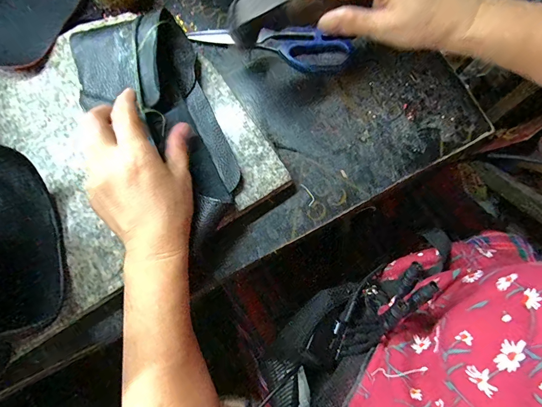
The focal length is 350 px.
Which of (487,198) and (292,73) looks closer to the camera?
(292,73)

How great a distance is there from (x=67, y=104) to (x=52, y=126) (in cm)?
2.7

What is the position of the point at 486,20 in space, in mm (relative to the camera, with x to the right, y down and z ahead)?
(170, -145, 273)

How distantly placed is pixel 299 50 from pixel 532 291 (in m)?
0.302

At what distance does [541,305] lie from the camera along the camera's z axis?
0.226m

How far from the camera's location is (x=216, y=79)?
35.8cm

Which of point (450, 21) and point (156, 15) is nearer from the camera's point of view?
point (450, 21)

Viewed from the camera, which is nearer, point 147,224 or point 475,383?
point 475,383

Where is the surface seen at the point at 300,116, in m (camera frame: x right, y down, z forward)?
(0.031, -0.091, 0.366)

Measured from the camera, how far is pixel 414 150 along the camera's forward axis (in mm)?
350

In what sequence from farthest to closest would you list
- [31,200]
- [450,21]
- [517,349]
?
[31,200] → [450,21] → [517,349]

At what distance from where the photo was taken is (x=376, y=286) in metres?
0.388

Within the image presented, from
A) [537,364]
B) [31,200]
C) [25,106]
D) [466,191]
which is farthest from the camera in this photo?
[466,191]

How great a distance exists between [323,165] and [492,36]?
17.3 centimetres

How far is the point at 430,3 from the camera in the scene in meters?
0.274

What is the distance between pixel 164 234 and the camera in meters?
0.277

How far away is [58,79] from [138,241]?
0.216 meters

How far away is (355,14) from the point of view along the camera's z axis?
29.1 centimetres

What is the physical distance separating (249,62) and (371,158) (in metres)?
0.170

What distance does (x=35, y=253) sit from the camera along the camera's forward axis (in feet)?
1.032

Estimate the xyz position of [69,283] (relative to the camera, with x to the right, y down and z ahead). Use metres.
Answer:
(-0.183, 0.072, 0.314)

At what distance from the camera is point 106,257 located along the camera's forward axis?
12.68 inches

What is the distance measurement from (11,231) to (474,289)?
1.311ft
